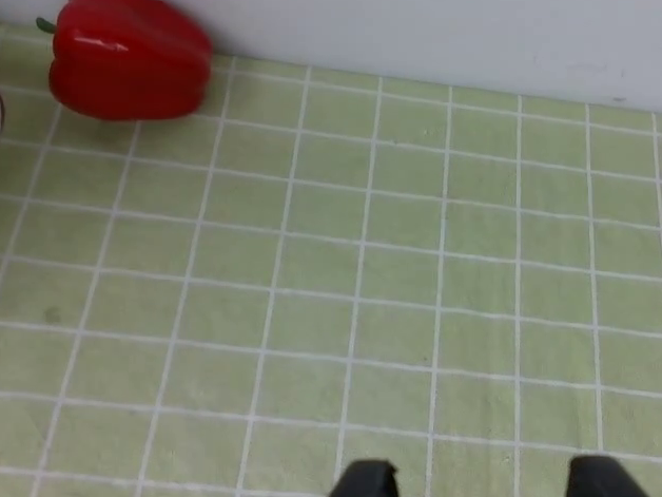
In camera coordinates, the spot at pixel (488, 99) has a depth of 642 mm.
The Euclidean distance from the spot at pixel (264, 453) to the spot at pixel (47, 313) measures 142 mm.
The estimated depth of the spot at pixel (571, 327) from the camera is 550 mm.
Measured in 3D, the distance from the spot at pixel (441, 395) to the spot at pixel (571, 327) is 92 mm.
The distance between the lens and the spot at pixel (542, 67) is 625 mm.
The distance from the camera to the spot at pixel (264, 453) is 502 mm.
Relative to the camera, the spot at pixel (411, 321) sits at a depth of 548 mm.
